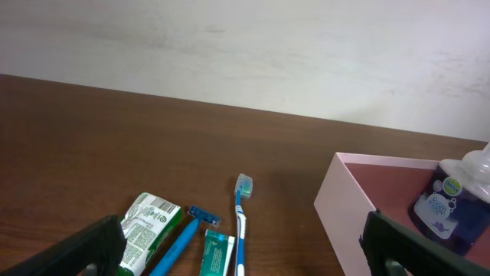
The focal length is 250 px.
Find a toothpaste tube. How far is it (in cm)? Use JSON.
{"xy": [220, 242], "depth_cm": 27.1}
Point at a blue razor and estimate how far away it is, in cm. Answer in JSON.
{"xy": [203, 215], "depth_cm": 29.9}
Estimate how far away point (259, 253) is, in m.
0.280
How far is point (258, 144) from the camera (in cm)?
48.7
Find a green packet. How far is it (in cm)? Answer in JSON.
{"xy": [154, 215], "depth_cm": 26.2}
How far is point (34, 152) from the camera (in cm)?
36.0
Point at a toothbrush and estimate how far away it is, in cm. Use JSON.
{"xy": [243, 182], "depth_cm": 36.0}
